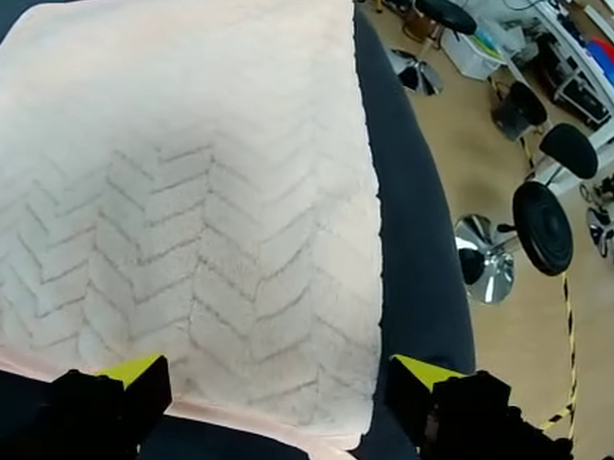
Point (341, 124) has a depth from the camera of 16.9 cm.
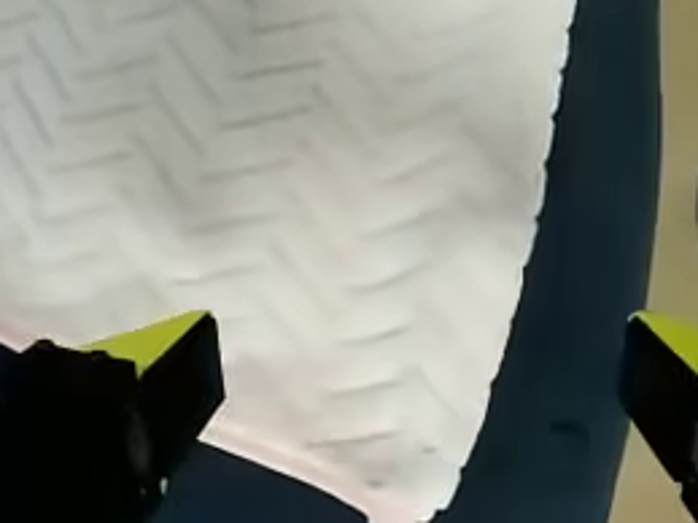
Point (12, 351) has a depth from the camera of 18.1 cm.
